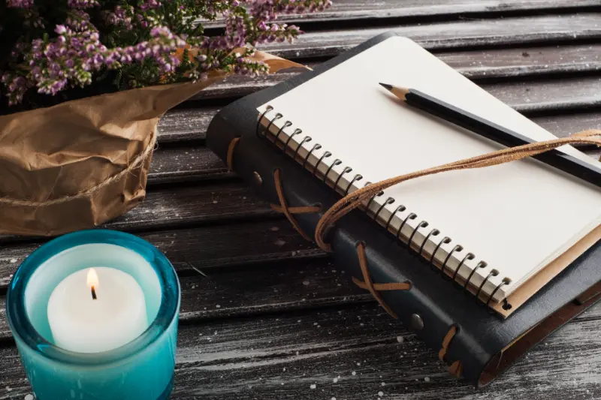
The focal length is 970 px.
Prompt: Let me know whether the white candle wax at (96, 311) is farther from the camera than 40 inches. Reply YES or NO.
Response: NO

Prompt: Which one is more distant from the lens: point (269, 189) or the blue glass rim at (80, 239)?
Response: point (269, 189)

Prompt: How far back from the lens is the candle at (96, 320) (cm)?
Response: 43.3 centimetres

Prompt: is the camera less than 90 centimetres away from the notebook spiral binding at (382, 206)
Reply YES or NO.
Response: YES

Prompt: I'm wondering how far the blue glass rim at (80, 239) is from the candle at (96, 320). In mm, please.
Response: 43 millimetres

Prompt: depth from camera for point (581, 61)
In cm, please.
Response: 67.9 centimetres

